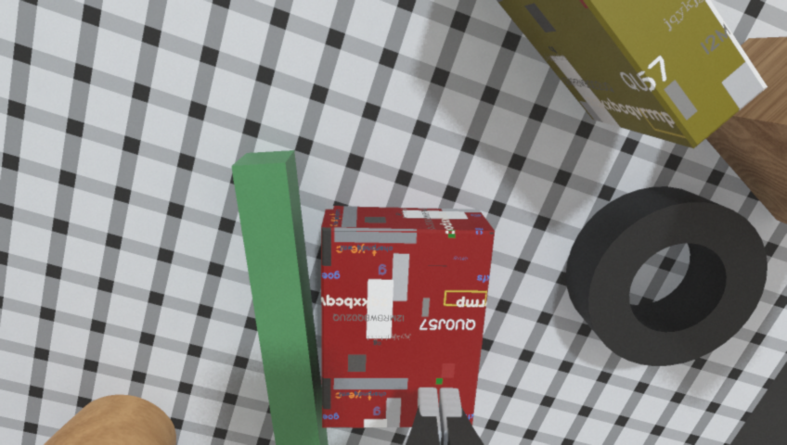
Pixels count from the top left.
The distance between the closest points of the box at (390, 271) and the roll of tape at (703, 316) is 3 centimeters.
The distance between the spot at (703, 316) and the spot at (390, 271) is 11 centimeters.
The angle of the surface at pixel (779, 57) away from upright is 0°.
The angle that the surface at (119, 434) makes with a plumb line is 5°.
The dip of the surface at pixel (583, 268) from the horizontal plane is 90°.
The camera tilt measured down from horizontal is 71°.
